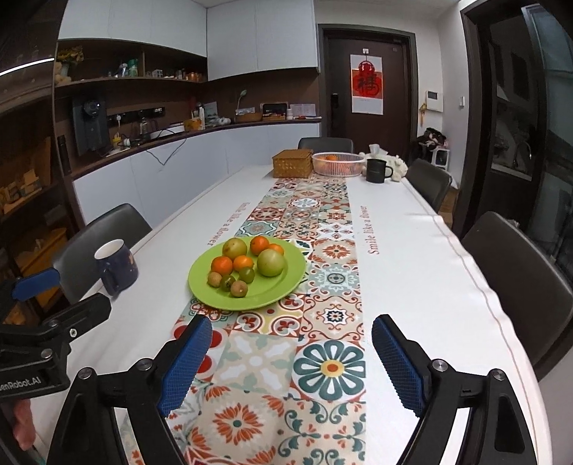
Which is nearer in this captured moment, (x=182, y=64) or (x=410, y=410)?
(x=410, y=410)

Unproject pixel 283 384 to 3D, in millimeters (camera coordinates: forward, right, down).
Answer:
(237, -4, 182)

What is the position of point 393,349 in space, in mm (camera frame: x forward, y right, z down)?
(83, 46, 49)

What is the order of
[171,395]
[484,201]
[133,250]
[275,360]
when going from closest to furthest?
1. [171,395]
2. [275,360]
3. [133,250]
4. [484,201]

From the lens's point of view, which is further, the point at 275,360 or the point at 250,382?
the point at 275,360

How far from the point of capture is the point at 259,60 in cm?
163.3

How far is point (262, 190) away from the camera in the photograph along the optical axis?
0.887m

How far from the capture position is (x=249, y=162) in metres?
2.128

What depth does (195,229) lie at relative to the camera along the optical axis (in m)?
0.629

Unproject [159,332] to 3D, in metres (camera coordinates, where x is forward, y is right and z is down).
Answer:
(0.309, -0.206, 0.155)

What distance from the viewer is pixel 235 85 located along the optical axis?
202.8 cm

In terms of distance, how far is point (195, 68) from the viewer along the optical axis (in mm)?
1867

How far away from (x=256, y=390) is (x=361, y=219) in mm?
511

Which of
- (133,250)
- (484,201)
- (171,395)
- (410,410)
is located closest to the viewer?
(171,395)

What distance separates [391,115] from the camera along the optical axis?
81.11 inches

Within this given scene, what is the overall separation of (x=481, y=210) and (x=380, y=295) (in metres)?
1.923

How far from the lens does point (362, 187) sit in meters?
0.877

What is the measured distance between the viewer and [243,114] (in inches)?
82.37

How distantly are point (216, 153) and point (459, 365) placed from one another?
2097mm

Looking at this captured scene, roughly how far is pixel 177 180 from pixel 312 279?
136.1cm

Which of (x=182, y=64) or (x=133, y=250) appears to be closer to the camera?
(x=133, y=250)

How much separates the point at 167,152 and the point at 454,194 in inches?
87.32

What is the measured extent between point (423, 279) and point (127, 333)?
54.9 cm
